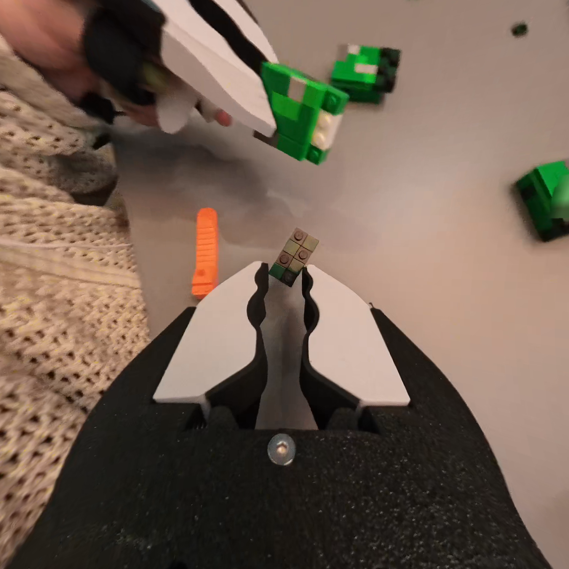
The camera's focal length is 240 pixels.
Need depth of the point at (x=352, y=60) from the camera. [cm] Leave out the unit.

18.5

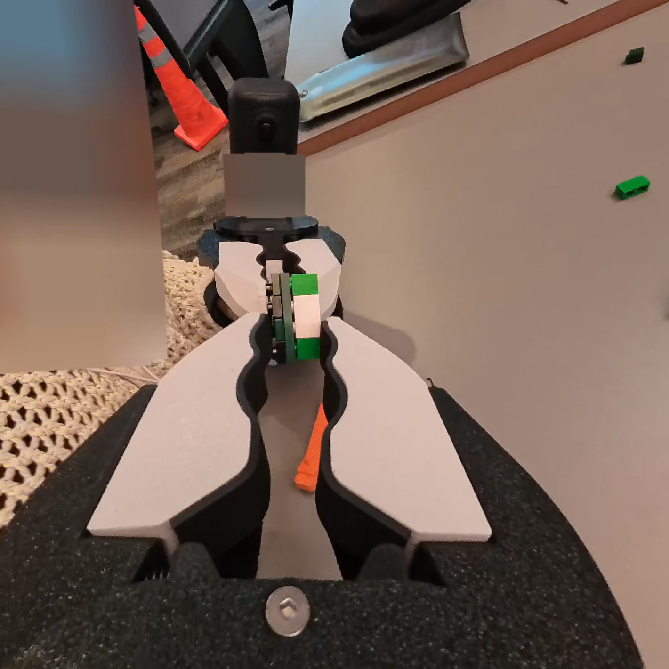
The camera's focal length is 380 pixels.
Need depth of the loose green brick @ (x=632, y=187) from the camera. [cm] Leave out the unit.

30.3

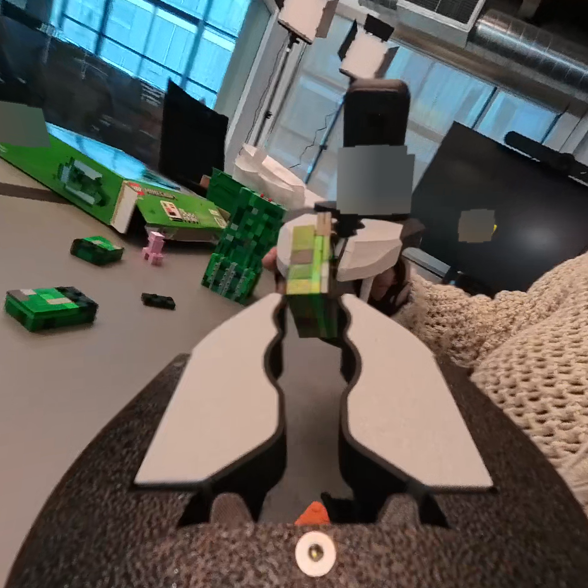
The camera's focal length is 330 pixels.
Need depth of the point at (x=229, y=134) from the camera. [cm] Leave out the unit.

447.7

